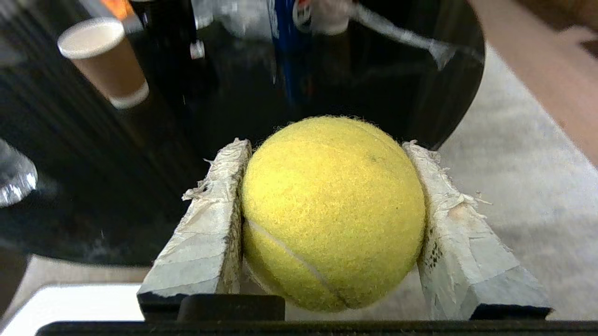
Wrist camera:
pixel (69,155) camera distance ... 39 centimeters
depth reading for pixel (28,279) ... 74 centimeters
range to the black round table located at (117,195) ... 35 centimeters
depth to pixel (84,115) ... 44 centimeters
the black round table located at (117,195)–pixel (492,88) distance ... 112 centimeters
pixel (467,28) to pixel (512,104) straight line ... 62 centimeters
front-most of pixel (512,104), pixel (412,298) ... pixel (412,298)
camera depth of pixel (467,28) ... 48 centimeters
